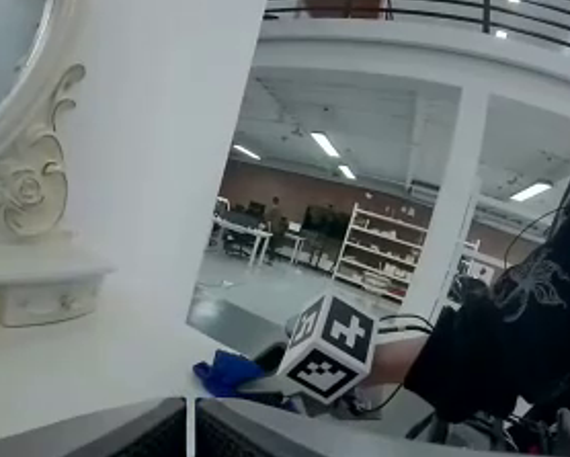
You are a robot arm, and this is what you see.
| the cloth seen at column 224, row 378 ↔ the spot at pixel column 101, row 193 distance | 42 centimetres |
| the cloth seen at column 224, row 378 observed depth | 38 centimetres |
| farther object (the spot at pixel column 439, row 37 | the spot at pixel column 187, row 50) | the spot at pixel column 439, row 37 |
